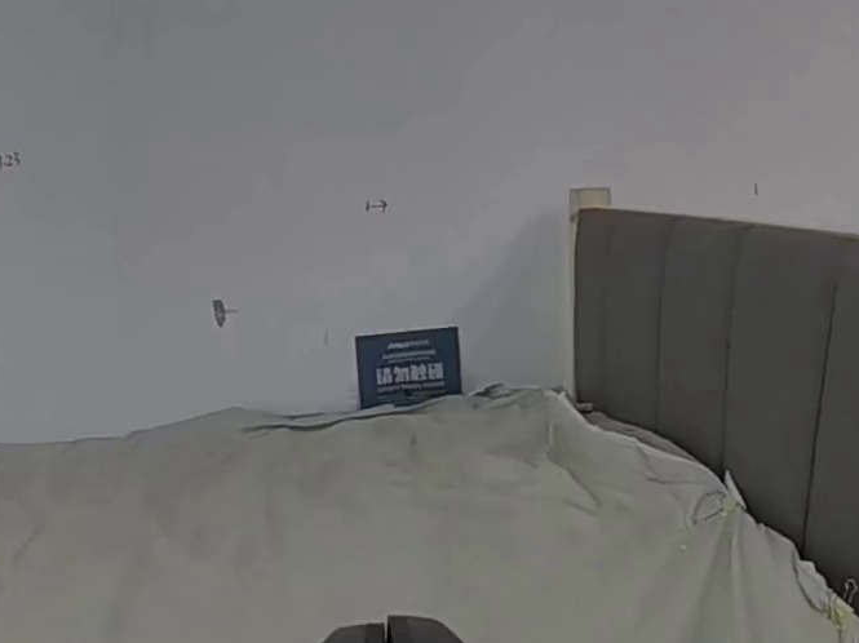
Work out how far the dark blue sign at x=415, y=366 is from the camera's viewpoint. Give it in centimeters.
~125.5cm
